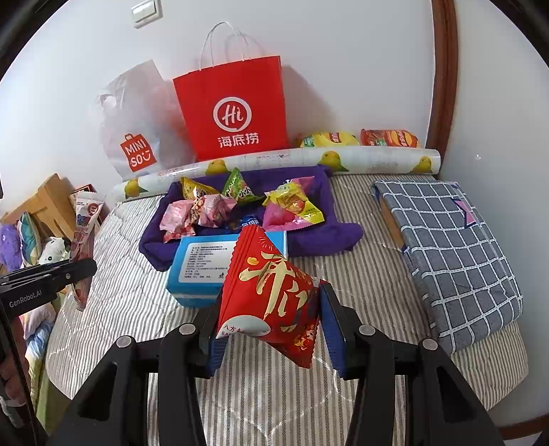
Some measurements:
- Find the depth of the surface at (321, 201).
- About 381 mm from the camera.
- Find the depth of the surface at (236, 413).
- About 175 mm from the camera.
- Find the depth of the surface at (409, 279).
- About 276 mm from the camera.
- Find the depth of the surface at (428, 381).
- About 41 mm from the camera.
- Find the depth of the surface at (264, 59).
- About 346 mm from the camera.
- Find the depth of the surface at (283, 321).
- About 84 mm from the camera.
